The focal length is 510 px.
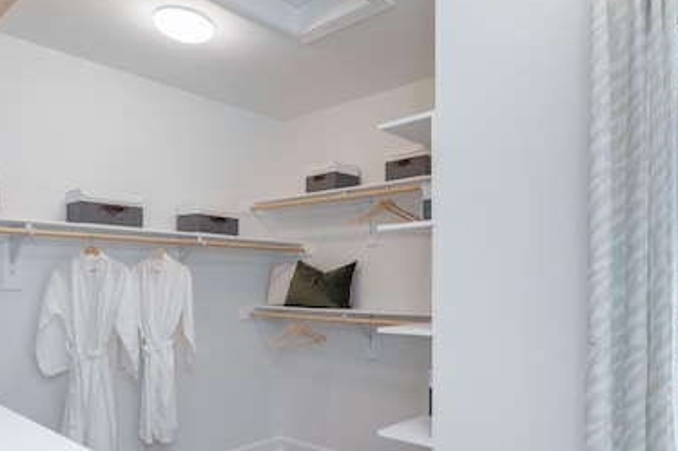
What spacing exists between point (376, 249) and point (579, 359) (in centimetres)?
195

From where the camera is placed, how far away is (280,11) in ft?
8.24

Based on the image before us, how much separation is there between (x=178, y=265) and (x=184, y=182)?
1.91ft

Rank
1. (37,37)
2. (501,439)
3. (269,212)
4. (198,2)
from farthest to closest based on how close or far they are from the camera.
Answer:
(269,212) > (37,37) > (198,2) > (501,439)

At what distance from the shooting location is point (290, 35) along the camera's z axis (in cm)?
258

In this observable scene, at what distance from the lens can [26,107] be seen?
2.92 metres

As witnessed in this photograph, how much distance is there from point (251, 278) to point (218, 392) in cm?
78

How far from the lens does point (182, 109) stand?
3.47 m

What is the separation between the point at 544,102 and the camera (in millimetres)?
1404

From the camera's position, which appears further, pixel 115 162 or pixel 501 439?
pixel 115 162

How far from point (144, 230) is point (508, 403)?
2139 millimetres

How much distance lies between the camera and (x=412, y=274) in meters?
2.92

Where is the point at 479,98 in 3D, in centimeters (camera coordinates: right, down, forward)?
(44, -39, 158)

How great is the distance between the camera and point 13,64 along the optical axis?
9.49 ft

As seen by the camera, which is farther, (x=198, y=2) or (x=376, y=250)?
(x=376, y=250)

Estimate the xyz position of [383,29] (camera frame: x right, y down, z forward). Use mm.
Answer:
(229, -893, 2475)

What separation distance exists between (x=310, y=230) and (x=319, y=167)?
0.56m

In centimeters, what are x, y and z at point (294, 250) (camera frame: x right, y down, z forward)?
(-27, 19, 351)

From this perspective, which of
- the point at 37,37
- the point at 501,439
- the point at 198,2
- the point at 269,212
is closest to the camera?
the point at 501,439

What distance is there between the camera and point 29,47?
116 inches

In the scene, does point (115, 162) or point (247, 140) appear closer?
point (115, 162)

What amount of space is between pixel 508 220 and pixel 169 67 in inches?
92.5

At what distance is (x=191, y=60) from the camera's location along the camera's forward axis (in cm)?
302
